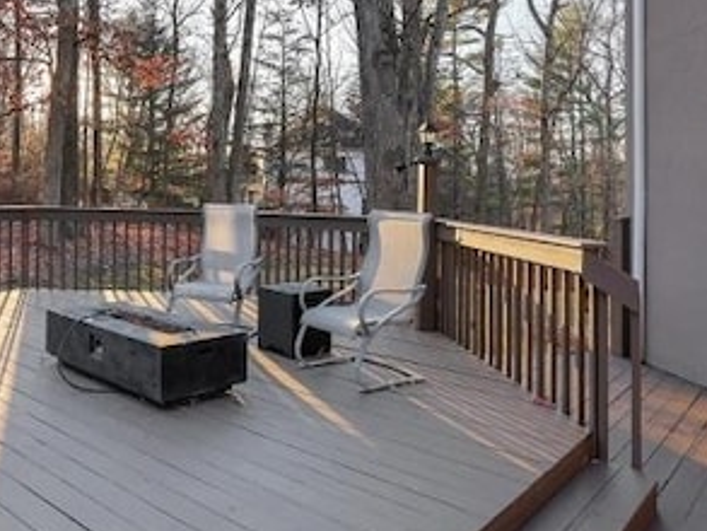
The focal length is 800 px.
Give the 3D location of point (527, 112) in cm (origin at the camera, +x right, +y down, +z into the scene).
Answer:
(363, -331, 1784)

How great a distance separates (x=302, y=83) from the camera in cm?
1862

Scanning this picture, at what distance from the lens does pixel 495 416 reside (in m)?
3.91

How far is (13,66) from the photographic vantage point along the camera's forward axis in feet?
37.1

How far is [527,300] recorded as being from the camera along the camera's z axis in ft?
14.3

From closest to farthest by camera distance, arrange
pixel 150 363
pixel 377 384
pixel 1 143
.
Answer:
1. pixel 150 363
2. pixel 377 384
3. pixel 1 143

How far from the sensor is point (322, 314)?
4.52m

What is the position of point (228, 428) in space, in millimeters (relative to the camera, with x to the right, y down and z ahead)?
(-554, 706, 3500)

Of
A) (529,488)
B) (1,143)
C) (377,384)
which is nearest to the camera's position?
(529,488)

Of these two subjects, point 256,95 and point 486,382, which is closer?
point 486,382

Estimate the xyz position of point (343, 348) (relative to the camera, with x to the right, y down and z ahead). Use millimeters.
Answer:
(-81, 528, 5254)

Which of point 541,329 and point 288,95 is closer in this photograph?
point 541,329

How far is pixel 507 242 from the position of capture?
431cm

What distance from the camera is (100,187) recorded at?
17807 millimetres

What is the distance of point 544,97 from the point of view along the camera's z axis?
57.0ft

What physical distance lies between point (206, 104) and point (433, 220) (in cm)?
1449

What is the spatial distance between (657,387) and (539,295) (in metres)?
1.53

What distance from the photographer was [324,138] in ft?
62.4

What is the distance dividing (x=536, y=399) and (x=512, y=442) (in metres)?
0.77

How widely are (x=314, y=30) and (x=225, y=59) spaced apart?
240 inches

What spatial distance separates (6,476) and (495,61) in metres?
15.7

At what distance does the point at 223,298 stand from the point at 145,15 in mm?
12367

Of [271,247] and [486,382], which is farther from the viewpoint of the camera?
[271,247]
